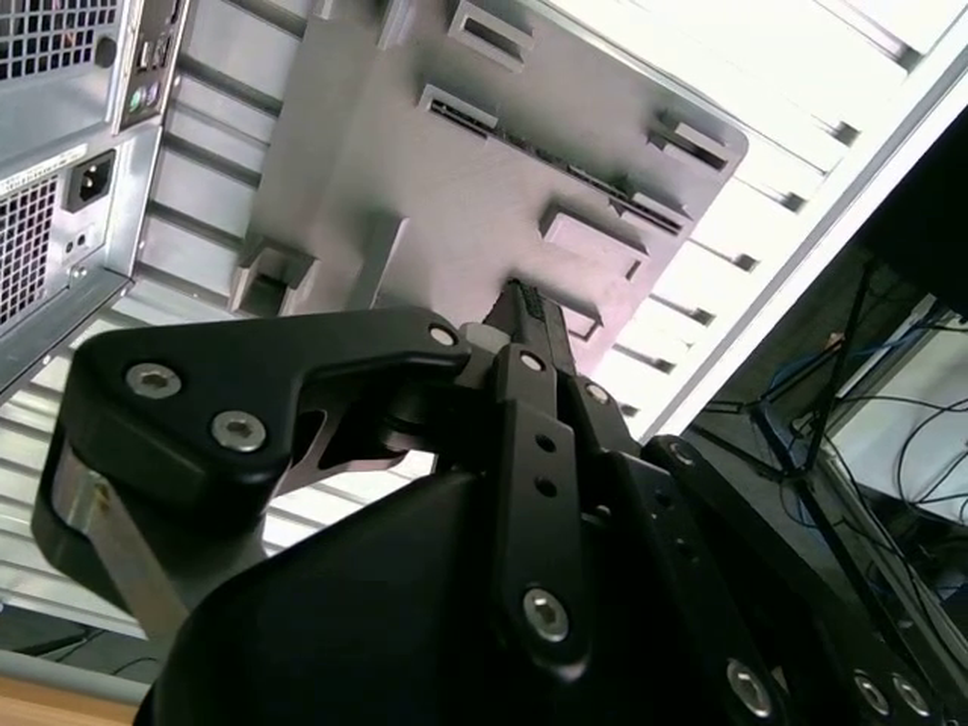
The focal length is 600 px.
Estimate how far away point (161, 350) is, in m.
0.081
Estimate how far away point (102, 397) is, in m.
0.071
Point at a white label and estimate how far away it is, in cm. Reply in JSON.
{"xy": [79, 152], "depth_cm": 22.5}
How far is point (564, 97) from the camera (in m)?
0.286
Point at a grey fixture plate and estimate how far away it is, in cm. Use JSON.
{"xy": [365, 155], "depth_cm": 30.2}
